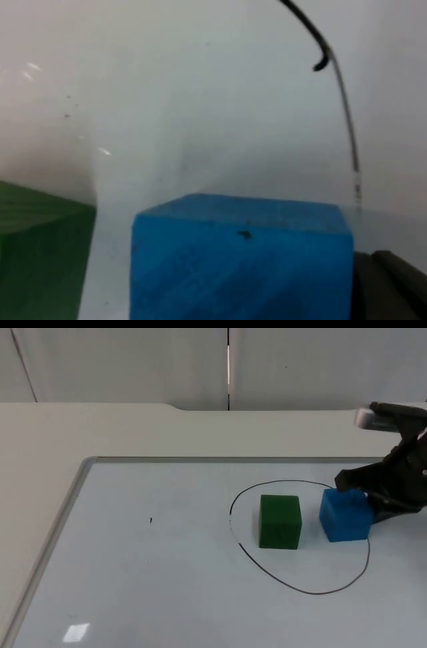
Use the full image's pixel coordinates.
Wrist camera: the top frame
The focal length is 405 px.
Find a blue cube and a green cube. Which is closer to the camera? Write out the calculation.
Blue cube: pixel (242, 260), depth ≈ 9.1 cm
Green cube: pixel (40, 253), depth ≈ 12.0 cm
Depths: 9.1 < 12.0
Closer to the camera: blue cube
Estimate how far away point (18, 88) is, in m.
0.16
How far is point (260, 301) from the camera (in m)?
0.09
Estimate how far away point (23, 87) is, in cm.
15.7
